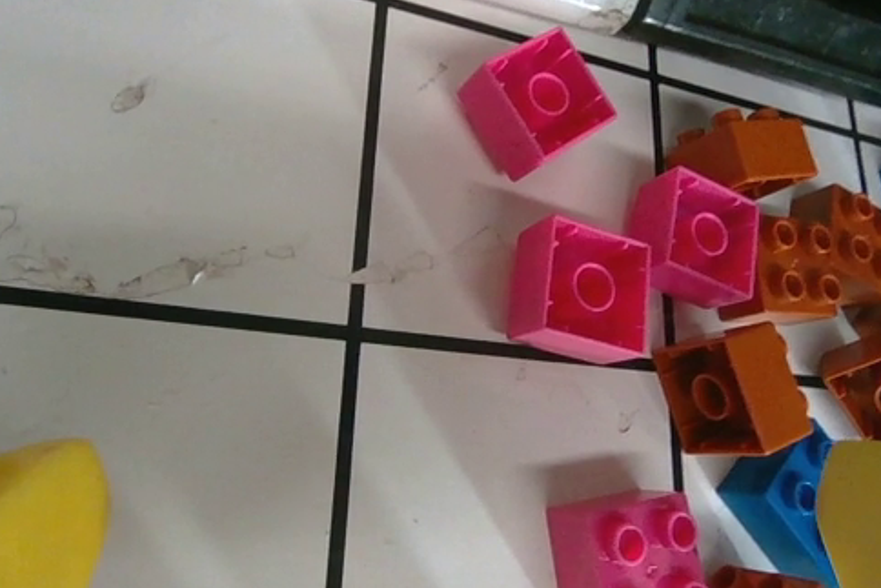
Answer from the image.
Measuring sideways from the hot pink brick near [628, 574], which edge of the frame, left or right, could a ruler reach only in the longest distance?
left

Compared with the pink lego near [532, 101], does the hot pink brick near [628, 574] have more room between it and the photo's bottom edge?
no

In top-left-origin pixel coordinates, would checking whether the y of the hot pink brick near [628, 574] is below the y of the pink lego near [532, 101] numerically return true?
no

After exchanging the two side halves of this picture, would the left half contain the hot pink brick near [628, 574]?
yes

